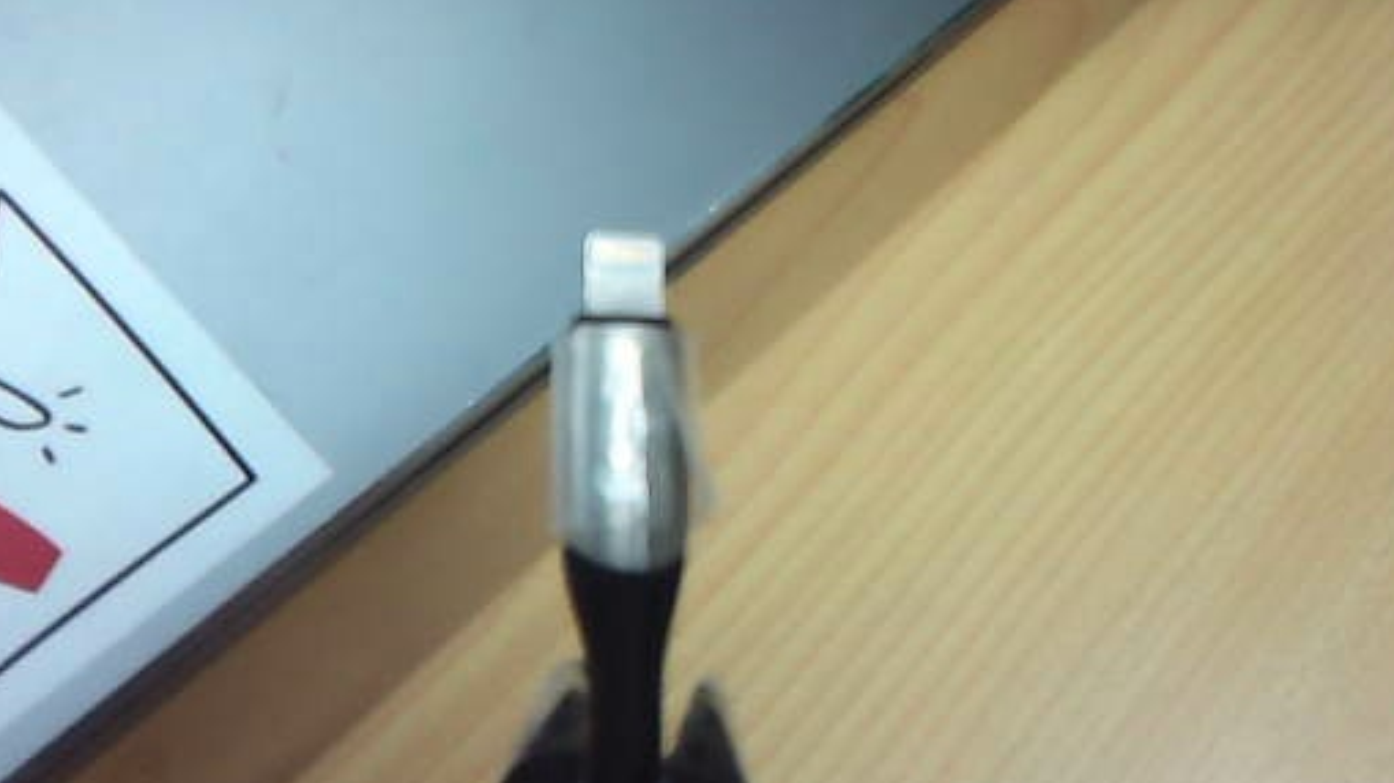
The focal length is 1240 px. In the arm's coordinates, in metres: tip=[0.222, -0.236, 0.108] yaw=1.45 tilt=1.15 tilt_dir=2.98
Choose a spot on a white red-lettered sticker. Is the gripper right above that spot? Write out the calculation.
White red-lettered sticker: pixel (64, 450)
Going straight down, the gripper lands at: (632, 733)
Offset right in the image ≈ -0.075 m
Offset up in the image ≈ 0.046 m
Image right, in the arm's axes = (cos(yaw), sin(yaw)) = (cos(1.45), sin(1.45)) = (0.121, 0.993)
Image up, in the arm's axes = (-sin(yaw), cos(yaw)) = (-0.993, 0.121)
Move = offset right × image right + offset up × image up = -0.075 × (0.121, 0.993) + 0.046 × (-0.993, 0.121) = (-0.055, -0.069) m
Goal = tip + move = (0.222, -0.236) + (-0.055, -0.069) = (0.167, -0.305) m
Distance to move = √((-0.055)² + (-0.069)²) = 0.088 m
Lined up (within 0.02 m)? 0.088 ≥ 0.02, so no
